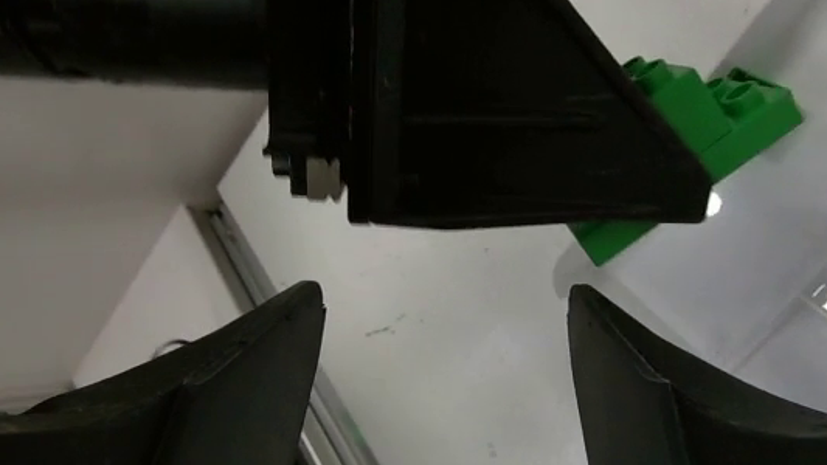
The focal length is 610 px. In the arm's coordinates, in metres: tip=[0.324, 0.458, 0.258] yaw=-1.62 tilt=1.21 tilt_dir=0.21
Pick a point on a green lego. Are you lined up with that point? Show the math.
Green lego: at (730, 118)
Spot straight below the gripper: (701, 343)
Offset right in the picture ≈ 0.063 m
Offset up in the picture ≈ 0.045 m
Picture right, in the arm's axes = (cos(yaw), sin(yaw)) = (cos(-1.62), sin(-1.62)) = (-0.049, -0.999)
Picture up, in the arm's axes = (-sin(yaw), cos(yaw)) = (0.999, -0.049)
Move = offset right · picture right + offset up · picture up = 0.063 · (-0.049, -0.999) + 0.045 · (0.999, -0.049) = (0.042, -0.065) m
New position = tip + move = (0.324, 0.458) + (0.042, -0.065) = (0.366, 0.393) m
Length of the move = √(0.042² + (-0.065)²) = 0.077 m
Lined up (within 0.02 m)? 0.077 ≥ 0.02, so no
